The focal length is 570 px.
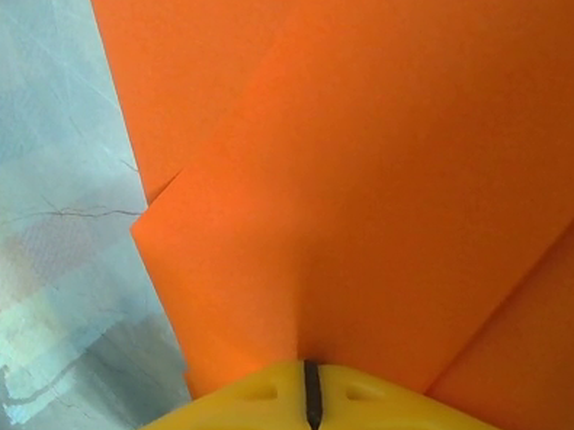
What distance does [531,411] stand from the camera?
0.067m

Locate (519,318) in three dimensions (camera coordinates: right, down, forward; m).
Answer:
(0.025, 0.011, 0.061)

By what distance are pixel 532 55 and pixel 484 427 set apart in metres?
0.045

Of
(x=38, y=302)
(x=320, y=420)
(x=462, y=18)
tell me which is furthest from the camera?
(x=38, y=302)

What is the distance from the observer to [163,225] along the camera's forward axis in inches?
4.08

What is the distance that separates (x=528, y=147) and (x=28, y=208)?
0.135m

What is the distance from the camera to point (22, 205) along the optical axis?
0.154 meters

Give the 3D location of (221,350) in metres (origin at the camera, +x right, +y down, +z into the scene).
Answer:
(-0.012, 0.026, 0.112)

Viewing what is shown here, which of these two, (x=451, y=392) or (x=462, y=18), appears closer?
(x=462, y=18)

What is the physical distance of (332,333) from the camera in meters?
0.085

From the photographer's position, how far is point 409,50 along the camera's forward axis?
0.175 ft

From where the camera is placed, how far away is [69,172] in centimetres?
12.2

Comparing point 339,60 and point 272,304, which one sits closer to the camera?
point 339,60

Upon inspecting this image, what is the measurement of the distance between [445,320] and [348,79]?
3.1cm

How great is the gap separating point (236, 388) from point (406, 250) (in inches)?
1.28

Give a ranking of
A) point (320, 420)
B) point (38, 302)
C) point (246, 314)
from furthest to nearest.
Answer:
point (38, 302) > point (246, 314) > point (320, 420)

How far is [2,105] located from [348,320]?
0.096m

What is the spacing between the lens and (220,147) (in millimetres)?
80

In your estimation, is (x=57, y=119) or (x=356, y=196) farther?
(x=57, y=119)

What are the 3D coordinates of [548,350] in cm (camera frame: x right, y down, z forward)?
(2.8, 1.4, 6.1)

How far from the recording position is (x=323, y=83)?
6.2cm

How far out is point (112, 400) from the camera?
18.7cm

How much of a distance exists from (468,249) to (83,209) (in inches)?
3.63
